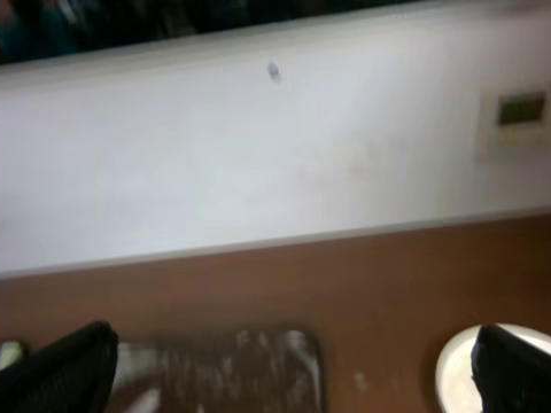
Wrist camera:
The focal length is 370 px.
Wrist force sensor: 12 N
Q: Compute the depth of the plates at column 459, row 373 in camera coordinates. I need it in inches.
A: Roughly 18 inches.
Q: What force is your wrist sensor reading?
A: 12 N
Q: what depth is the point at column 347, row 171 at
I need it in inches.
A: Roughly 27 inches.
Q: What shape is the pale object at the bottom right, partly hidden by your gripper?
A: It looks round, like a disc or a plate.
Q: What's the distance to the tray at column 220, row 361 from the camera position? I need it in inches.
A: Roughly 21 inches.
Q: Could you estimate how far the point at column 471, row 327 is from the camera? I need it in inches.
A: Roughly 21 inches.
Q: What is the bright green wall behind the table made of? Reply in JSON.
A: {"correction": "The wall behind the table is white, not bright green.", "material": "can't be told from this photo"}
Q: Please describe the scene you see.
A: A brown surface runs along the bottom of the view, with a dark, shiny, flat object and a pale round object on it. Behind it is a white wall with a small panel on the right and a dark strip across the top. Parts of a black gripper show in the lower corners, and the picture is rather blurry.
